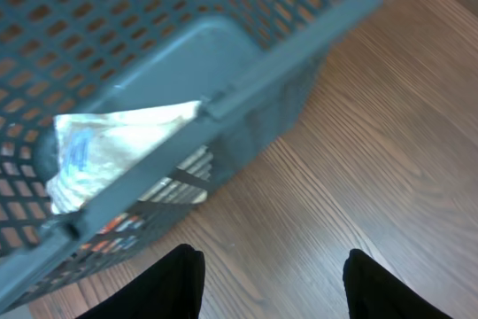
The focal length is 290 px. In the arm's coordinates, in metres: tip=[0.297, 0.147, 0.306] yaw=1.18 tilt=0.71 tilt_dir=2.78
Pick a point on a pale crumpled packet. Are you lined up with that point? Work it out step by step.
Pale crumpled packet: pixel (111, 151)
Going straight down, the gripper lands at: (274, 240)
Error right in the image ≈ -0.213 m
Error up in the image ≈ 0.110 m
Image right, in the arm's axes = (cos(yaw), sin(yaw)) = (cos(1.18), sin(1.18)) = (0.381, 0.925)
Image up, in the arm's axes = (-sin(yaw), cos(yaw)) = (-0.925, 0.381)
Move = error right * image right + error up * image up = -0.213 * (0.381, 0.925) + 0.110 * (-0.925, 0.381) = (-0.183, -0.155) m
Goal = tip + move = (0.297, 0.147) + (-0.183, -0.155) = (0.114, -0.008) m
Length of the move = sqrt((-0.183)^2 + (-0.155)^2) = 0.240 m
Lined up (within 0.02 m)? 0.240 >= 0.02, so no
